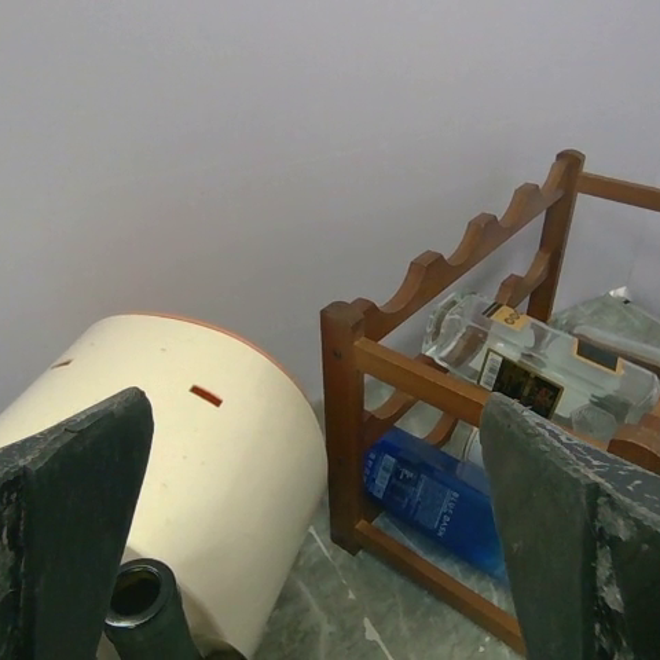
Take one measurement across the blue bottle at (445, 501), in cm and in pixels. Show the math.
True size: about 7.2 cm
Endpoints: (426, 534), (469, 464)
Size in the image = sqrt((469 - 426)^2 + (534 - 464)^2) = 82 px
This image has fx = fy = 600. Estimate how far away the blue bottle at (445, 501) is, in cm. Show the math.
Distance from the camera = focal length * true size / size in the image = 600 * 7.2 / 82 = 52.7 cm
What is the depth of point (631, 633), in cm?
7.3
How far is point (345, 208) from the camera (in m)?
0.633
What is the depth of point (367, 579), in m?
0.540
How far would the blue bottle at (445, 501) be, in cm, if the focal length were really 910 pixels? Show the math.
Distance from the camera = focal length * true size / size in the image = 910 * 7.2 / 82 = 79.9 cm
